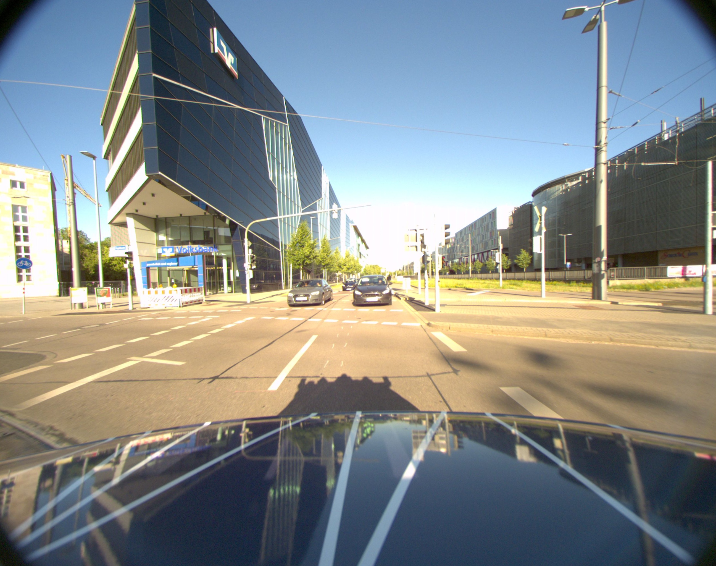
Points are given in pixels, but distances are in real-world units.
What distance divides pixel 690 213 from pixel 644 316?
5250 cm

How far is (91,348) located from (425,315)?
28.8 ft

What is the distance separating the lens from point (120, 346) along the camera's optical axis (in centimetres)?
648

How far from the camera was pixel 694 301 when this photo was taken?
343 inches

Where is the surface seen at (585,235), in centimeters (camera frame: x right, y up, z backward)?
(5198, 1163, -5778)

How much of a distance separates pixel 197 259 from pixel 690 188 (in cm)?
6605

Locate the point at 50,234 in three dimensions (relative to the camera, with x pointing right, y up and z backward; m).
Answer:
(-38.04, 6.31, -31.01)

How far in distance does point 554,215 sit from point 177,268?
82.8 m

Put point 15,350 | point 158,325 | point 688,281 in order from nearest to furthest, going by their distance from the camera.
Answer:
1. point 15,350
2. point 158,325
3. point 688,281

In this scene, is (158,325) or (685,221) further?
(685,221)

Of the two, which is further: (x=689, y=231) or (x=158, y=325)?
(x=689, y=231)

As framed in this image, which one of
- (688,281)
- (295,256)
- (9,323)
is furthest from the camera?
(295,256)

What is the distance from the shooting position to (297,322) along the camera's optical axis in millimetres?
8926

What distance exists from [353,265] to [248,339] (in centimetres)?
5712

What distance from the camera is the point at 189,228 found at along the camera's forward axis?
2617cm

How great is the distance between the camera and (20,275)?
29.5 metres

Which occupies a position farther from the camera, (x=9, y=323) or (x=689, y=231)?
(x=689, y=231)

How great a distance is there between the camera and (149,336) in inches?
292

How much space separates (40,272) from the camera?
30.3 meters

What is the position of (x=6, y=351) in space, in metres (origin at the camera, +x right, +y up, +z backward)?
(-9.15, -1.71, -6.52)

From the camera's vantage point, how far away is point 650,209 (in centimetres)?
4232

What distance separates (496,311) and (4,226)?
4967cm

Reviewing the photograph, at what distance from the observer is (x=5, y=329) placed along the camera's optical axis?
963cm
